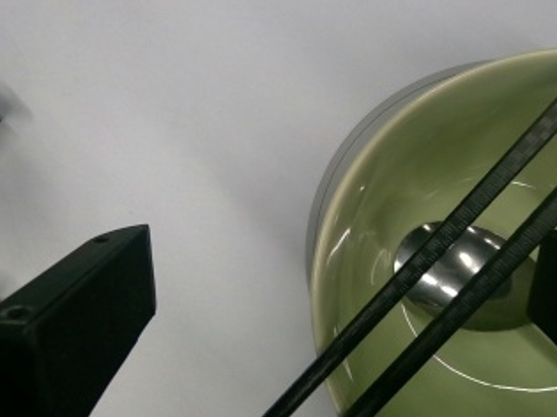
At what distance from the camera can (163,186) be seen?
0.186 m

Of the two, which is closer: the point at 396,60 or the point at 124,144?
the point at 396,60

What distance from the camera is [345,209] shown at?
99 mm

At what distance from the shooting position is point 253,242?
173 mm

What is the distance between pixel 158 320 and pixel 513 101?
16.5cm

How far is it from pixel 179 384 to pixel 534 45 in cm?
21.1

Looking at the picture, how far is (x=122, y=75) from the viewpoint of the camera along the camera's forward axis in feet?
0.645

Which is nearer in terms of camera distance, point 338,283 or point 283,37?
point 338,283

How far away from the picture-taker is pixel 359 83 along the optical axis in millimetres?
167

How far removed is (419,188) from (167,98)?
0.127 meters

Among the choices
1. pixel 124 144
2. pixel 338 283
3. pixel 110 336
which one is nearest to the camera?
pixel 110 336

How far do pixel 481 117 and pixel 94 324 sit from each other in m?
0.111

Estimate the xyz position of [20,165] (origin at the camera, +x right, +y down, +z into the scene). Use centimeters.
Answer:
(-13.4, -2.3, 20.7)

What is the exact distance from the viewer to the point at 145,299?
0.282ft

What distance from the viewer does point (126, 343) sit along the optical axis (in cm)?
7.9

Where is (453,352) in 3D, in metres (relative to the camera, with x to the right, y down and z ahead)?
(0.064, 0.053, 0.137)

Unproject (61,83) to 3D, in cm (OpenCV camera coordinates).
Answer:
(-11.2, -6.5, 20.5)

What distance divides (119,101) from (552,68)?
7.15 inches

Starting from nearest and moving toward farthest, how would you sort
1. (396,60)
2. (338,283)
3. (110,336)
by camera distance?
(110,336) → (338,283) → (396,60)

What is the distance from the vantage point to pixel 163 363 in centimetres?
17.8

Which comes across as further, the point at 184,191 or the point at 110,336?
the point at 184,191

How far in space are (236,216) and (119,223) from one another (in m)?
0.059

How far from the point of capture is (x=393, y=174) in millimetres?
119
